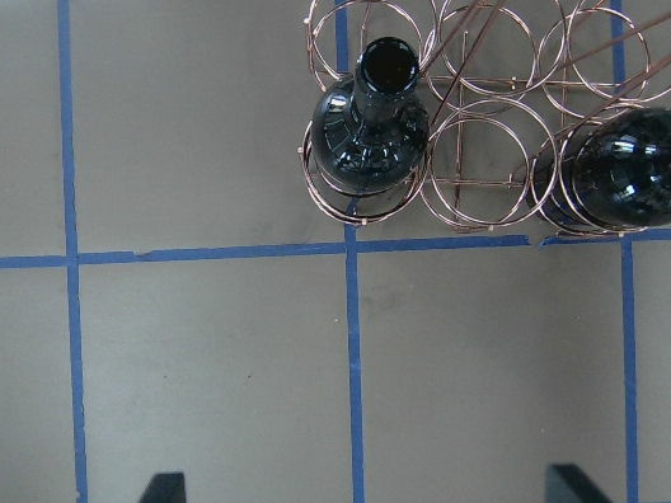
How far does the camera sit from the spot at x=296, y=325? 20.1 inches
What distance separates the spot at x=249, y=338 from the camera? 20.1 inches
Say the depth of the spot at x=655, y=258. 20.1 inches
